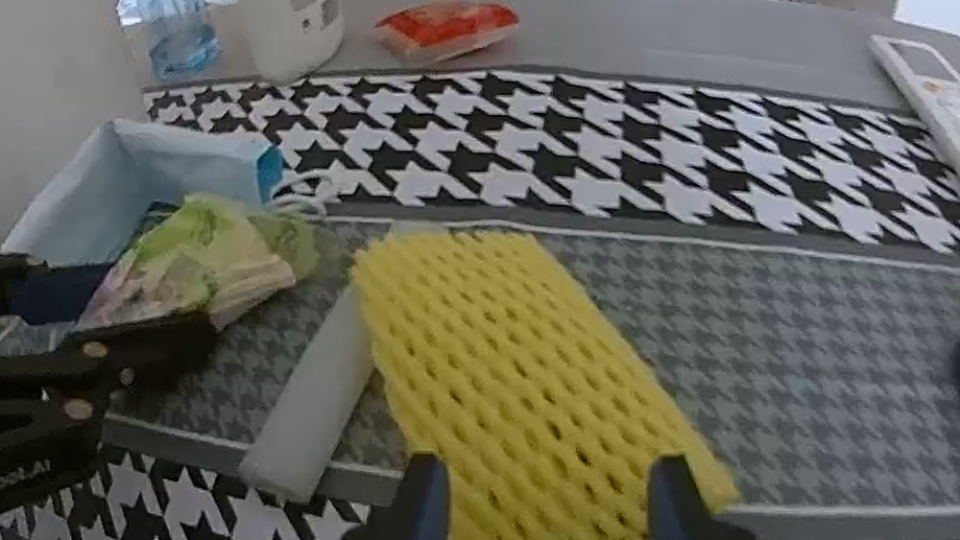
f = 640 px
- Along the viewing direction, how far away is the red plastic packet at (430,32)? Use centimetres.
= 32.2
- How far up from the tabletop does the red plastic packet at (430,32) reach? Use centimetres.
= 2.8
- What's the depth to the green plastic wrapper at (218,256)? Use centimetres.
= 18.9
